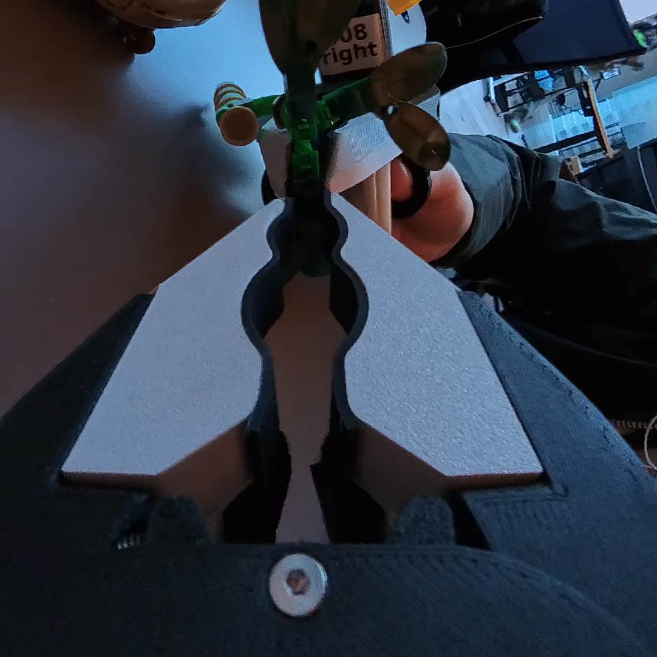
depth of the green lego sprig at (x=300, y=140) (mm): 140
the green lego sprig at (x=300, y=140) distance from the surface at (x=491, y=7) (mm): 1105
the surface at (x=594, y=501) camera depth (mm): 67
camera range to the surface at (x=512, y=207) (mm): 425
camera-to-surface at (x=403, y=356) distance (mm): 84
estimated depth of the surface at (x=396, y=175) (mm): 234
